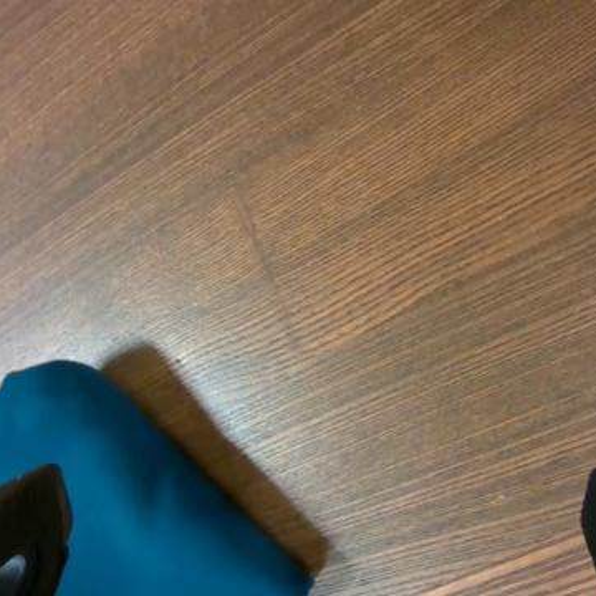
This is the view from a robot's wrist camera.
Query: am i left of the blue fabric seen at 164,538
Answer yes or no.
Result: no
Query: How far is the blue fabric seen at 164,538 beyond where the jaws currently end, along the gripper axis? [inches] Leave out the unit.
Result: 4.3
